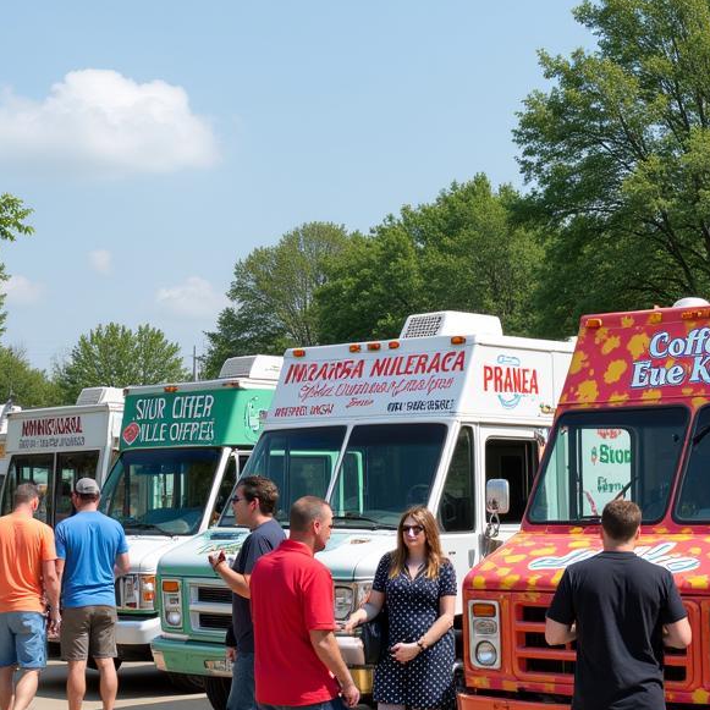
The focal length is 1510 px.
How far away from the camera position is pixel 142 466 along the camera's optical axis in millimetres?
15172

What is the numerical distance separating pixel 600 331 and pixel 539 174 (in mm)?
28741

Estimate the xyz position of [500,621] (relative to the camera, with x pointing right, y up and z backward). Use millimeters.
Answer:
(837, -1534, -8632)

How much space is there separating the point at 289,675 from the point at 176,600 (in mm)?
5708

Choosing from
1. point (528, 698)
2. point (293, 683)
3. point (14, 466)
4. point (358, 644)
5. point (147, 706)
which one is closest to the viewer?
point (293, 683)

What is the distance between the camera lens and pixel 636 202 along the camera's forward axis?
34854 mm

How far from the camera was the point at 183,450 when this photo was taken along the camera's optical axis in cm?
1479

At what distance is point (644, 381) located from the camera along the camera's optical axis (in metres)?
9.40

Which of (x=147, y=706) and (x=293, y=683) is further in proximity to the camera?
(x=147, y=706)

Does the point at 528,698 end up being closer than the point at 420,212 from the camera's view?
Yes

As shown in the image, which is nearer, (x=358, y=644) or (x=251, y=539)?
(x=251, y=539)

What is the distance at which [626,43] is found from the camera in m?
37.8

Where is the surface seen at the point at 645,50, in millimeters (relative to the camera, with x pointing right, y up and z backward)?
(7268, 7599, -37676)

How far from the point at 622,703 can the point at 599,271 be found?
30328 mm

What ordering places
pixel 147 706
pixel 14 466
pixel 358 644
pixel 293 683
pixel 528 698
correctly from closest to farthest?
pixel 293 683 < pixel 528 698 < pixel 358 644 < pixel 147 706 < pixel 14 466

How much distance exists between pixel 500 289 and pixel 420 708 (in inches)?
1868

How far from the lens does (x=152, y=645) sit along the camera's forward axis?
12554 mm

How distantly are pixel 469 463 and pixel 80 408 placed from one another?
6.96 m

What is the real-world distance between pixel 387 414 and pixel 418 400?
11.7 inches

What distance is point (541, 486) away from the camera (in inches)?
380

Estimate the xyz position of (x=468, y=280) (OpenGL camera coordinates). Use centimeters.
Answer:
(415, 272, -5505)

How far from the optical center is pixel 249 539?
886 cm

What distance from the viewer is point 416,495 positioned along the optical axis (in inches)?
453
